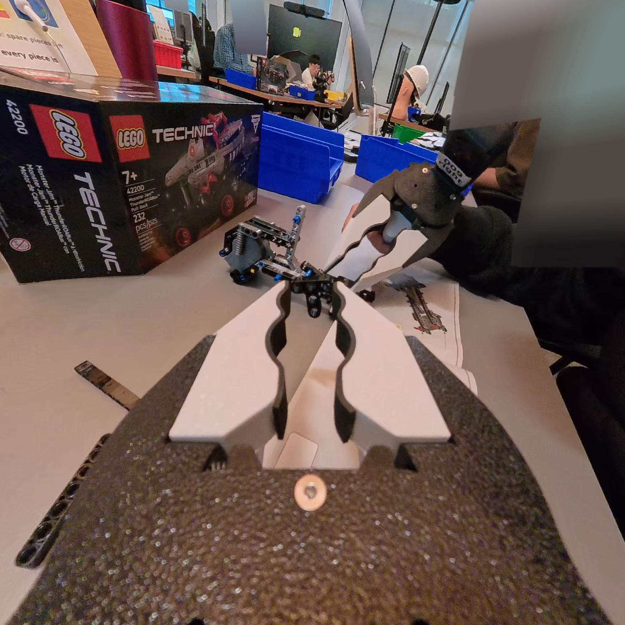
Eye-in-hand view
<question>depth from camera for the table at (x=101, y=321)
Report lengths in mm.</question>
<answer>The table at (x=101, y=321) sits about 215 mm away.</answer>
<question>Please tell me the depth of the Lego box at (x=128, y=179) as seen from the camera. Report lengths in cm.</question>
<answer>21.4 cm, roughly.</answer>
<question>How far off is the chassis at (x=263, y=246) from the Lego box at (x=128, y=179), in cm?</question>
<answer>Just about 12.0 cm.</answer>
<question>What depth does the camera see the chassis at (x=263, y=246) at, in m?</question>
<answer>Its depth is about 0.260 m.</answer>
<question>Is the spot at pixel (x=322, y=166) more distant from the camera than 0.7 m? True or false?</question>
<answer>False</answer>
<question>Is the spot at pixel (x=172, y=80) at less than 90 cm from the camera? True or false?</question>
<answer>False</answer>
